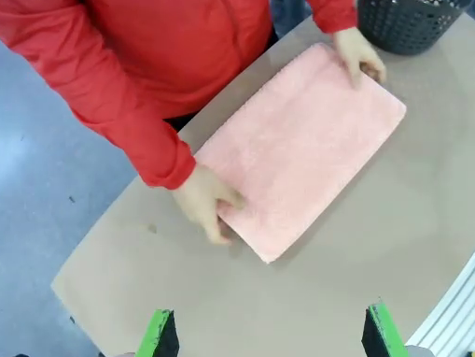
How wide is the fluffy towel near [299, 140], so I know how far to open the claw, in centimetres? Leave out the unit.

24.5

